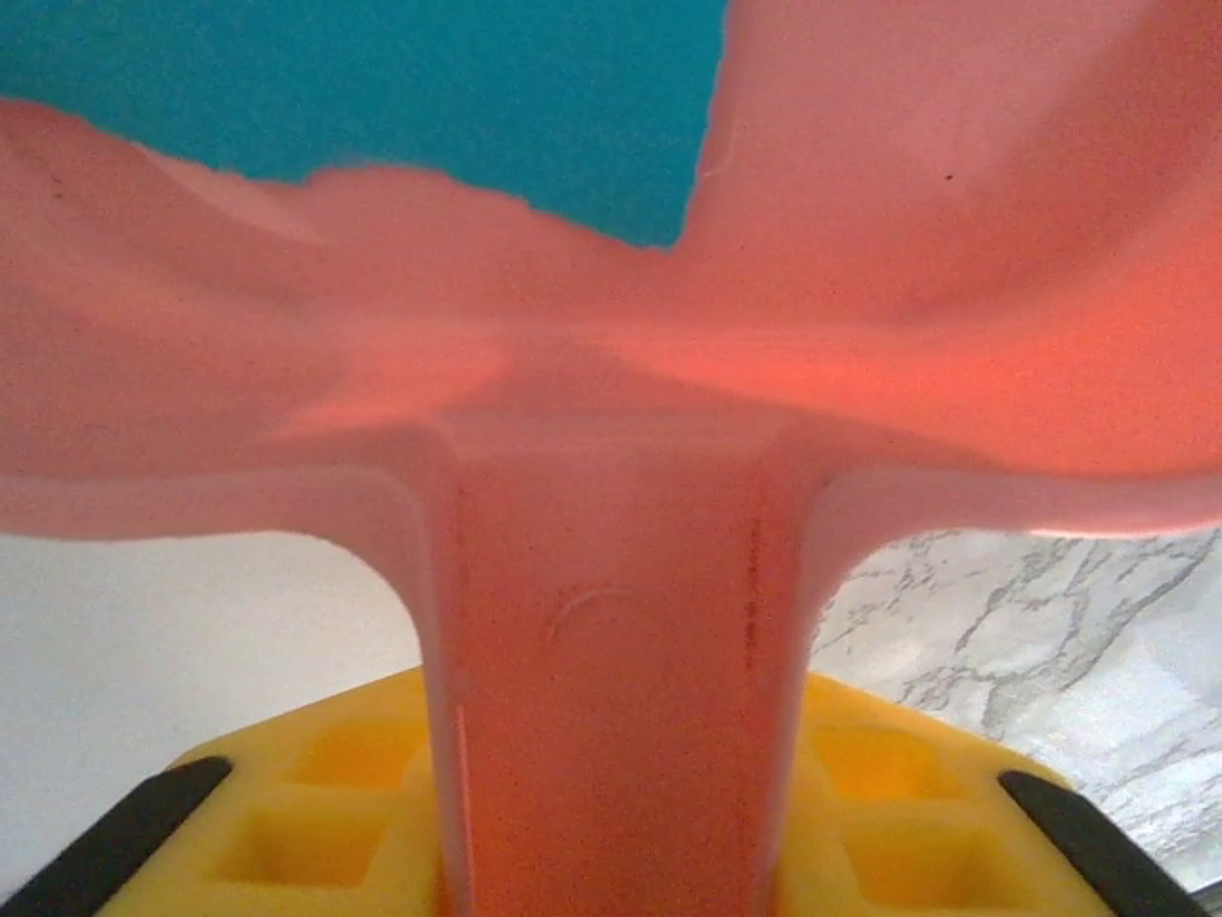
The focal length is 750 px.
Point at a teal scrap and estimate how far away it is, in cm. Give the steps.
Pixel: (384, 98)
Endpoints: (90, 123), (707, 123)
Span in the image = 707 - 90 = 617 px
Physical span: about 6.3 cm
Depth = focal length * physical span / span in the image = 750 * 6.3 / 617 = 7.7 cm
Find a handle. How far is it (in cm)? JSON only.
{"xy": [611, 726], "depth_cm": 5.5}
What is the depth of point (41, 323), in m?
0.068
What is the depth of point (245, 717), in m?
0.126
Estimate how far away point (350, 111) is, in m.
0.076
